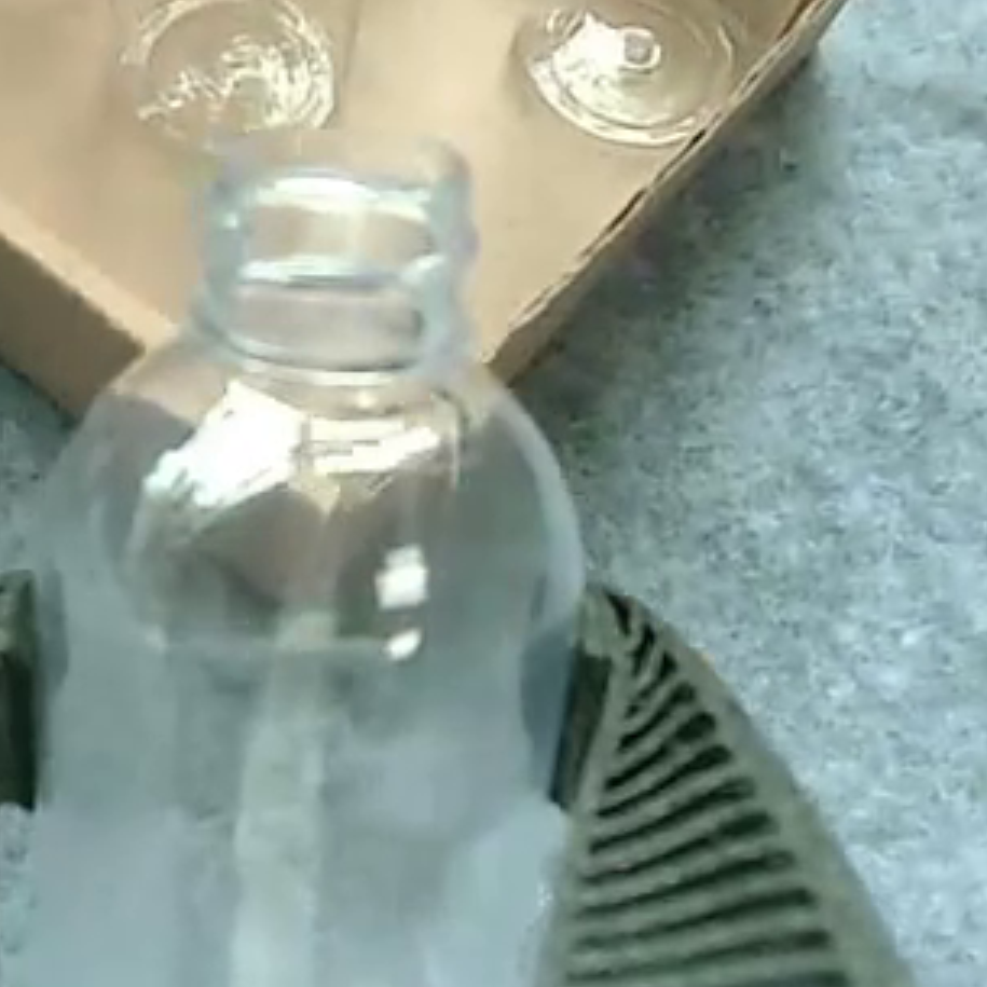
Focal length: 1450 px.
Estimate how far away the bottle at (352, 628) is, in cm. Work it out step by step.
True size ≈ 4.2 cm
Edge pixels: (47, 616), (571, 637)
Size in pixels = sqrt((571 - 47)^2 + (637 - 616)^2) = 524 px
Distance from the camera = focal length * true size / size in pixels = 1450 * 4.2 / 524 = 11.6 cm
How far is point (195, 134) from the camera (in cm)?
24.6
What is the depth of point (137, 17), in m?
0.257
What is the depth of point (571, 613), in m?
0.120
